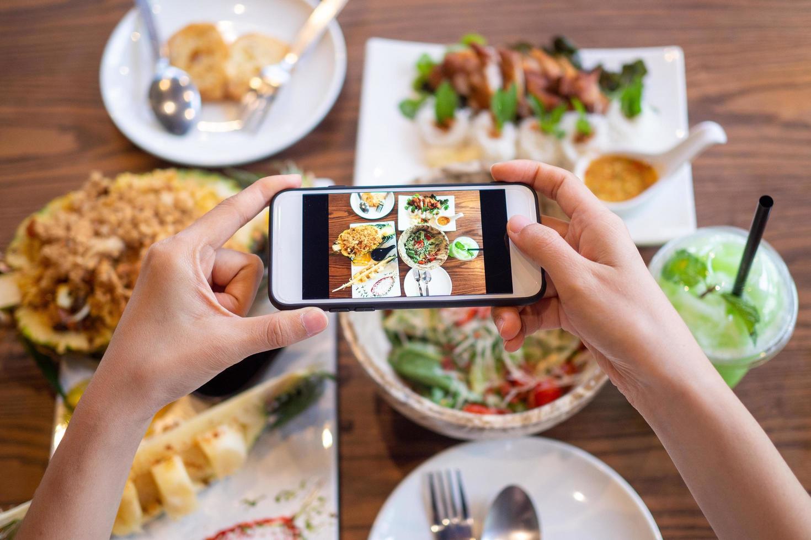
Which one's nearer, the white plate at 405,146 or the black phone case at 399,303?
black phone case
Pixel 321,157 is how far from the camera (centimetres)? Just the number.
60.9
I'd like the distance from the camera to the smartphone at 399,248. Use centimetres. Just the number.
39.8
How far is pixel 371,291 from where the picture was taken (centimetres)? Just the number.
38.9
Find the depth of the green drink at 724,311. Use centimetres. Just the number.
44.8
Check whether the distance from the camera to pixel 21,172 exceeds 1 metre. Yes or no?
no
